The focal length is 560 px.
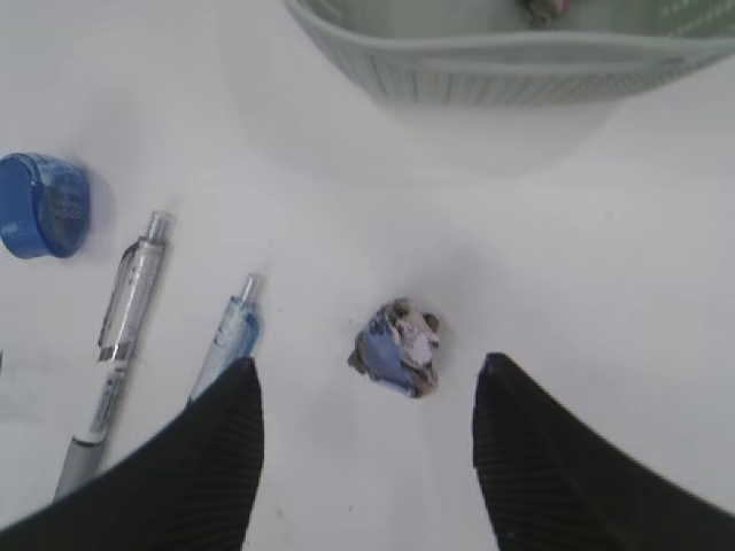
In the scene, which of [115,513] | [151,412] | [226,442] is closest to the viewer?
[115,513]

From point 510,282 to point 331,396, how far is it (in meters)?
0.09

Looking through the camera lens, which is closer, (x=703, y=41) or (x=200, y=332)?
(x=703, y=41)

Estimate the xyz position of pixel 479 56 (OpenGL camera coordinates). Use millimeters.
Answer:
(28, 51, -147)

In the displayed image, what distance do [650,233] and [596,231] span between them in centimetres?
2.0

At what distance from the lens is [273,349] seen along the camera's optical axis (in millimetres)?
232

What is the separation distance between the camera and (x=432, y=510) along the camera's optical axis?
224 mm

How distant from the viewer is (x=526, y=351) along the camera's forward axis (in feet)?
0.74

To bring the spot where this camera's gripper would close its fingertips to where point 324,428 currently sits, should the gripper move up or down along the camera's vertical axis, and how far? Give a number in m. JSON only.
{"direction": "down", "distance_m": 0.046}

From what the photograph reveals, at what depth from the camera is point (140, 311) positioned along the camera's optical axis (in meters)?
0.23

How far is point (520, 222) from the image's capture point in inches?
8.93

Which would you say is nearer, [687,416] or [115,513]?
[115,513]

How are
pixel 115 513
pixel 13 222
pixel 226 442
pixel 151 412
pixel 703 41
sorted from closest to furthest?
pixel 115 513 < pixel 226 442 < pixel 703 41 < pixel 13 222 < pixel 151 412

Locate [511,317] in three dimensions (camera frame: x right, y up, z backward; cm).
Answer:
(5.7, -2.6, -22.6)

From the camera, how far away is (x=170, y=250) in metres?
0.24

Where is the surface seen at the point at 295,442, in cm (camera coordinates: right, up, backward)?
(-3.0, -7.7, -23.0)

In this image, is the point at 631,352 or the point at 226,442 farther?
the point at 631,352

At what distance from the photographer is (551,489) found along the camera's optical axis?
0.254 feet

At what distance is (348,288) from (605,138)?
119mm

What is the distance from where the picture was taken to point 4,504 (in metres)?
0.24

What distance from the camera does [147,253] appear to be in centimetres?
22.9

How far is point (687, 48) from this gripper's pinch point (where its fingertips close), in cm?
10.8

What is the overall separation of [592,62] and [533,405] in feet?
0.33

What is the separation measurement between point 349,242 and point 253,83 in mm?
78

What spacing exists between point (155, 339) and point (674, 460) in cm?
21.2

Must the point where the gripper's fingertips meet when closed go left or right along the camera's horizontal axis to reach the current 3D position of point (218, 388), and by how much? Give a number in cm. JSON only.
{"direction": "left", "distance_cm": 2.6}

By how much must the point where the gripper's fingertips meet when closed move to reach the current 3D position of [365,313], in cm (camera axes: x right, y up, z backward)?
(-0.1, 0.0, -10.9)
